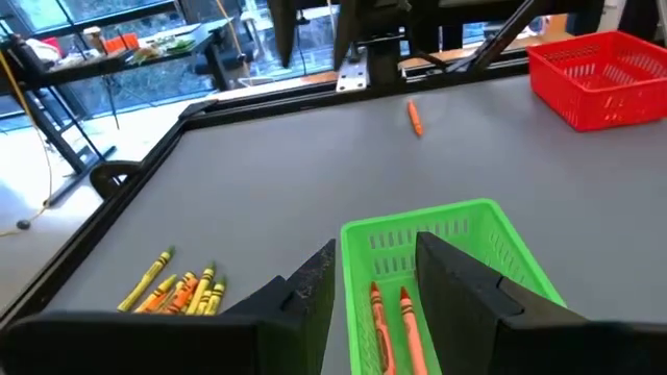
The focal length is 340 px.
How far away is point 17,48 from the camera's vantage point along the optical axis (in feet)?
5.47

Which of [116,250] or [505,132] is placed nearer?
[116,250]

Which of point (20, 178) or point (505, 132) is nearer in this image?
point (505, 132)

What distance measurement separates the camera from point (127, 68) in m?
1.67

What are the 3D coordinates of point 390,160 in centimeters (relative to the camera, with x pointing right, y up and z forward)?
(6.4, 3.6, 40.5)

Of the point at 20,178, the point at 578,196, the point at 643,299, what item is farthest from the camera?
the point at 20,178

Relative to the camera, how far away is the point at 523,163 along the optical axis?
355 mm

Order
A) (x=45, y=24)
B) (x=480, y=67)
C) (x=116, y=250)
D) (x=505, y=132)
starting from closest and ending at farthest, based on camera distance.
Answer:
(x=116, y=250) < (x=505, y=132) < (x=480, y=67) < (x=45, y=24)

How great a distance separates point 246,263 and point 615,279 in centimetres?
29.6

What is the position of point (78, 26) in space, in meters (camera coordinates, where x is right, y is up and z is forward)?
(-2.241, 1.428, 2.898)

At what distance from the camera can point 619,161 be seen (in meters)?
0.33

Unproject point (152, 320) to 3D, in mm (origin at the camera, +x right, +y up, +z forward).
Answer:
(-20, -14, 35)

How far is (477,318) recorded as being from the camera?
64 mm

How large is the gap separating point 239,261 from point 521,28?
49.5 centimetres

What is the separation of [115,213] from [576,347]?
49.3 cm

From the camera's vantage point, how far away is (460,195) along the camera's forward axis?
1.102ft

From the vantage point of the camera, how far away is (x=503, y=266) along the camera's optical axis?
226 mm

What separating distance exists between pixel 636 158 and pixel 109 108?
4.00m

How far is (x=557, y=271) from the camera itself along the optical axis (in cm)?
25.1

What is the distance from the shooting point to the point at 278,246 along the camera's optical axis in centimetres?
33.0

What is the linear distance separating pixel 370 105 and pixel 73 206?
243.1cm

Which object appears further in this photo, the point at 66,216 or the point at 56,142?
the point at 56,142

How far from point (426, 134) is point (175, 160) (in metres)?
0.37
